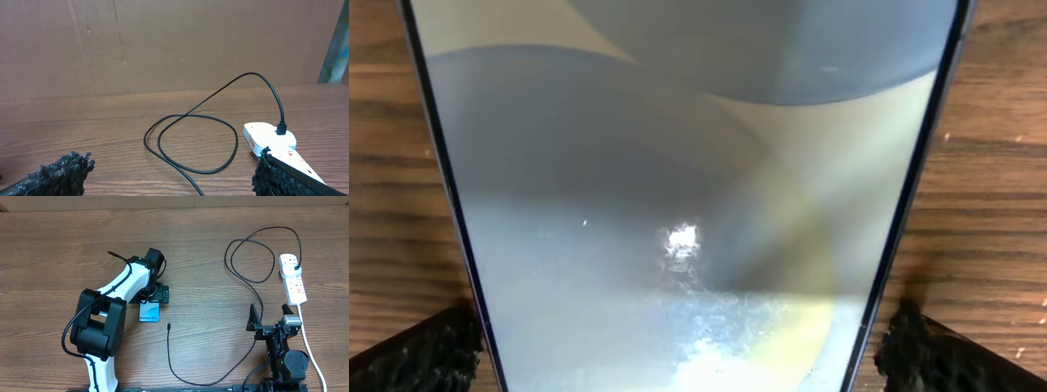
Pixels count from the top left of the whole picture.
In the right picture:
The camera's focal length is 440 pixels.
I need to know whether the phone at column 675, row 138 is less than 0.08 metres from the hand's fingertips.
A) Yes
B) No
A) Yes
